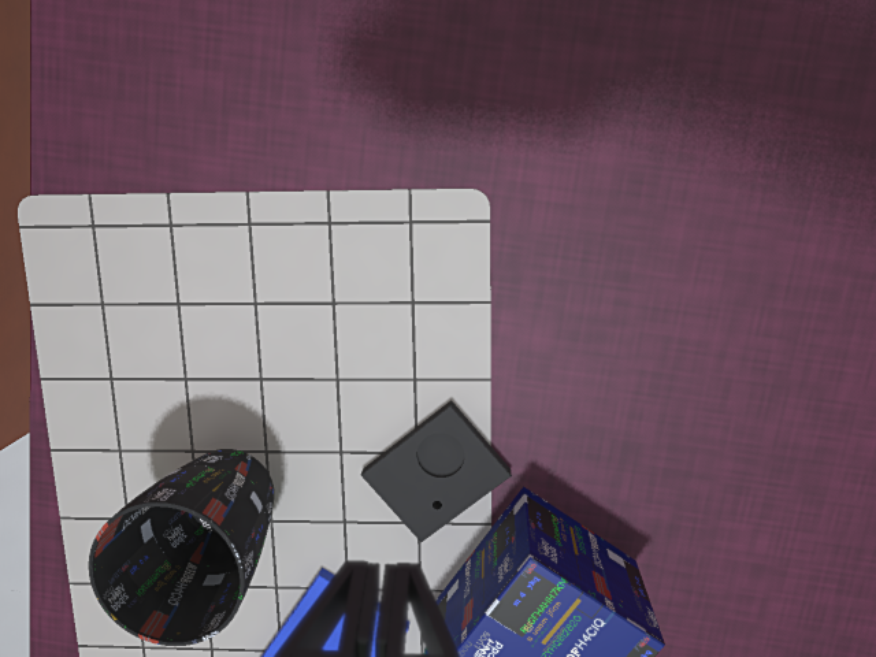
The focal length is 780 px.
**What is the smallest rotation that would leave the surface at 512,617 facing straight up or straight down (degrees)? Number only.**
0

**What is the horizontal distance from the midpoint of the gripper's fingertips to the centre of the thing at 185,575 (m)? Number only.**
0.175

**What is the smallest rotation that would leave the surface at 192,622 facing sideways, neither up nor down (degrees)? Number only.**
3

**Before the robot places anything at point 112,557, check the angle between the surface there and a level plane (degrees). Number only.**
86

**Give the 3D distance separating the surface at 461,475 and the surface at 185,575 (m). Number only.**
0.155

